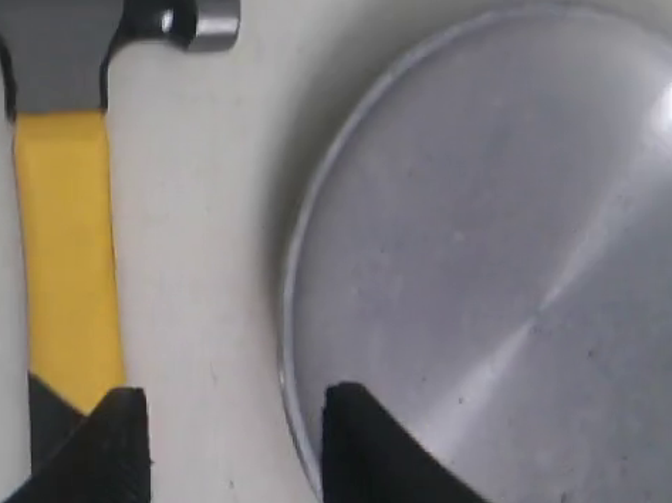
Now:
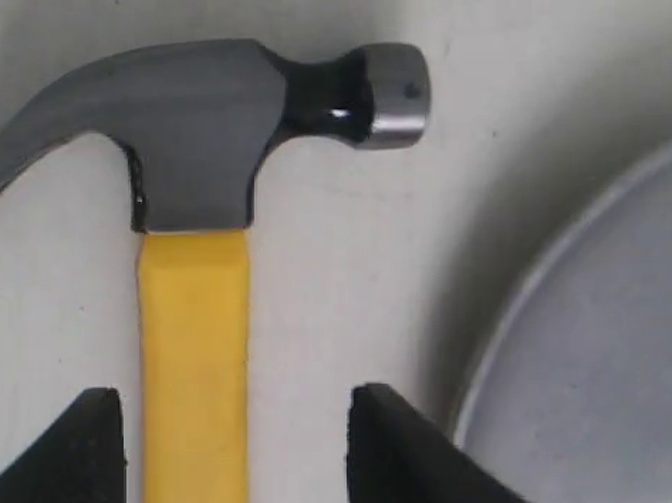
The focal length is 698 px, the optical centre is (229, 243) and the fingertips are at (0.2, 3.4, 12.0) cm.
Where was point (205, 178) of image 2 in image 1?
[64, 65]
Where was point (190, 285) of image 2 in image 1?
[58, 155]
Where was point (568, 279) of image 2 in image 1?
[364, 150]
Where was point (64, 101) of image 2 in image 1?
out of view
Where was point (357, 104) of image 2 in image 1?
[182, 10]
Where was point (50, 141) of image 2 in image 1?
out of view
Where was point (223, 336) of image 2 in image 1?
[90, 198]
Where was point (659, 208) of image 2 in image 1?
[425, 91]
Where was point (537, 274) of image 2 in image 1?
[337, 144]
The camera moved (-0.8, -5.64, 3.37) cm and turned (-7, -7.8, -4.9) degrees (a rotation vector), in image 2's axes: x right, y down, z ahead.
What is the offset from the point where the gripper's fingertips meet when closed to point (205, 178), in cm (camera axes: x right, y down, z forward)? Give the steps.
In image 1: (64, 65)
Lens distortion: small
Without the rotation = (64, 65) rotated by (7, 7.8, 4.9) degrees = (177, -34)
Disparity in y = -34 - 178 = -212 px
Pixels from centre = -34 - 243 = -277 px
Depth = (focal length * move down - pixels from centre * move ahead) / disparity = (698 * (-5.64) - (-277) * 3.37) / (-212) = (-3936.72 - (-933.49)) / (-212) = -3003.23 / (-212) = 14.2 cm
Right of the camera = (x - centre x) * depth / focal length = (205 - 229) * 14.2 / 698 = -0.5 cm
Down from the camera = (y - centre y) * depth / focal length = (178 - 243) * 14.2 / 698 = -1.3 cm
Offset = (right, down, depth) - fingertips = (-0.5, -1.3, 14.2) - (0.2, 3.4, 12.0) = (-0.7, -4.7, 2.2) cm
Is that point where the fingertips would close? no
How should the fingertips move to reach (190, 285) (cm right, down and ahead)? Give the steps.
In image 1: (58, 155)
Lens distortion: small
Without the rotation = (58, 155) rotated by (7, 7.8, 4.9) degrees = (165, 59)
Disparity in y = 59 - 285 = -226 px
Pixels from centre = 59 - 243 = -184 px
Depth = (focal length * move down - pixels from centre * move ahead) / disparity = (698 * (-5.64) - (-184) * 3.37) / (-226) = (-3936.72 - (-620.08)) / (-226) = -3316.64 / (-226) = 14.7 cm
Right of the camera = (x - centre x) * depth / focal length = (190 - 229) * 14.7 / 698 = -0.8 cm
Down from the camera = (y - centre y) * depth / focal length = (285 - 243) * 14.7 / 698 = 0.9 cm
Offset = (right, down, depth) - fingertips = (-0.8, 0.9, 14.7) - (0.2, 3.4, 12.0) = (-1.0, -2.5, 2.7) cm
Is that point where the fingertips would close? no
